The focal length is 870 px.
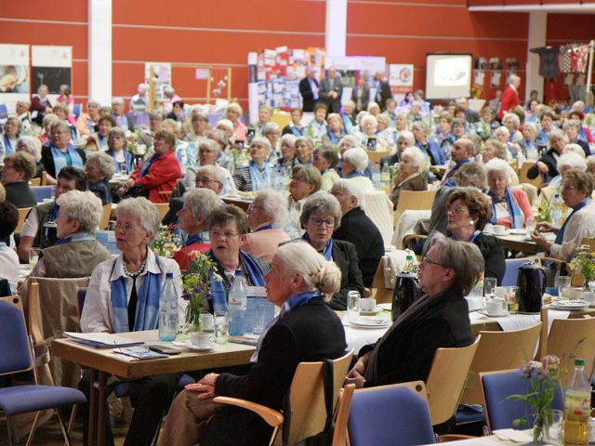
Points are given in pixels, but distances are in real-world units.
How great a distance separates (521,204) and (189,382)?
4465 millimetres

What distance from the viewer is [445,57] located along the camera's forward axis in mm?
22109

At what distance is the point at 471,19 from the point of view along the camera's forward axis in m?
22.9

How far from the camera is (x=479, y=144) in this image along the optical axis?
390 inches

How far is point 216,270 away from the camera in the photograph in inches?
162

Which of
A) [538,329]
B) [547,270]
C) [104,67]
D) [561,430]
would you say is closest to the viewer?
[561,430]

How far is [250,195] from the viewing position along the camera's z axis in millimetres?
8383

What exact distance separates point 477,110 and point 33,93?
10.3 metres

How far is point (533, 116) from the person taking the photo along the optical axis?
56.7ft

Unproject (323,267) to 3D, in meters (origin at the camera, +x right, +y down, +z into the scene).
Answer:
(0.09, 0.16, 3.19)

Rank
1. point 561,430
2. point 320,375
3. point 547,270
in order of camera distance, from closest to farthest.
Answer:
point 561,430
point 320,375
point 547,270

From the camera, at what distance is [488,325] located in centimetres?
420

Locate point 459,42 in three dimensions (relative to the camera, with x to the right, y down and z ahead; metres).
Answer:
(4.27, -4.76, 22.83)

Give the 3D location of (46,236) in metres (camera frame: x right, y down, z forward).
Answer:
(-1.54, 0.08, 5.30)

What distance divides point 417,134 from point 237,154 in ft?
10.1

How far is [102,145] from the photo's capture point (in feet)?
37.7

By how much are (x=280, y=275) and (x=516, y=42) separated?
22029 mm

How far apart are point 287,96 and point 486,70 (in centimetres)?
715

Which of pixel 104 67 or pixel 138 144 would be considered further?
pixel 104 67

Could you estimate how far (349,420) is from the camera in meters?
2.56

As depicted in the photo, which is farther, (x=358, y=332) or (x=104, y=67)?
(x=104, y=67)

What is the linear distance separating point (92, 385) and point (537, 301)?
7.37 ft

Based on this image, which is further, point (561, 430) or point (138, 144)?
point (138, 144)
